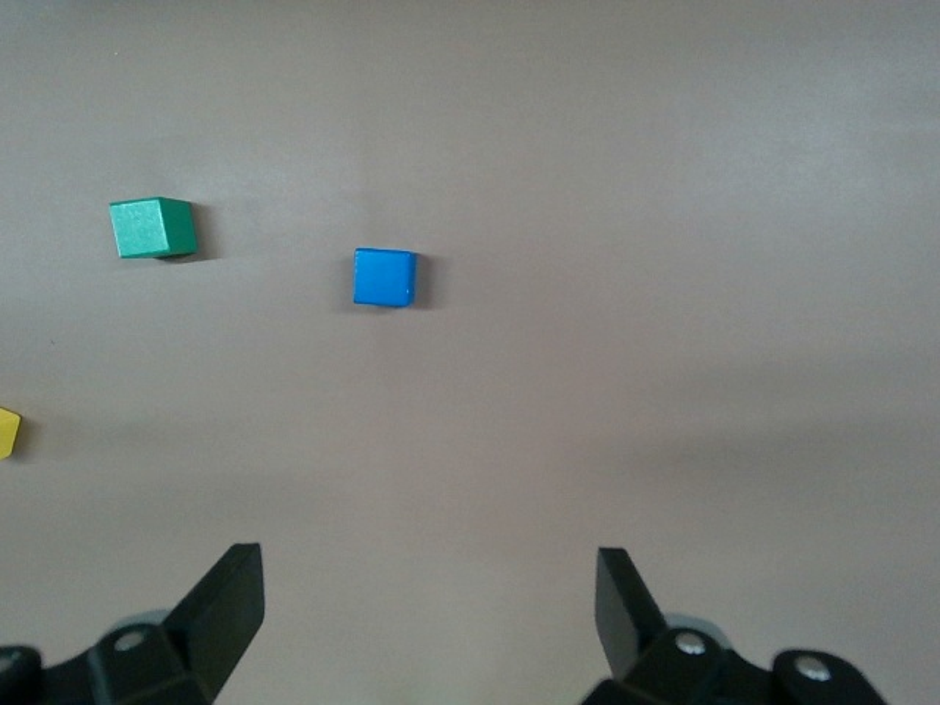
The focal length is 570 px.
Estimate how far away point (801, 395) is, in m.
0.55
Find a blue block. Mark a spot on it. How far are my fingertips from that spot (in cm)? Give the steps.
Where the fingertips would meet: pixel (436, 561), depth ≈ 16.4 cm
Blue block: pixel (384, 275), depth ≈ 50.3 cm
Forward = object depth − fingertip depth = 50.3 − 16.4 = 33.9 cm
Right of the fingertips ≈ -6.8 cm
Down from the fingertips ≈ -13.0 cm
Distance = √(forward² + right² + down²) = √(33.9² + (-6.8)² + (-13.0)²) = 36.9 cm
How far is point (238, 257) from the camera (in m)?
0.56
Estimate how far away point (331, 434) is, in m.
0.58
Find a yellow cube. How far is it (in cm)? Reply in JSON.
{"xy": [8, 419], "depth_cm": 58.3}
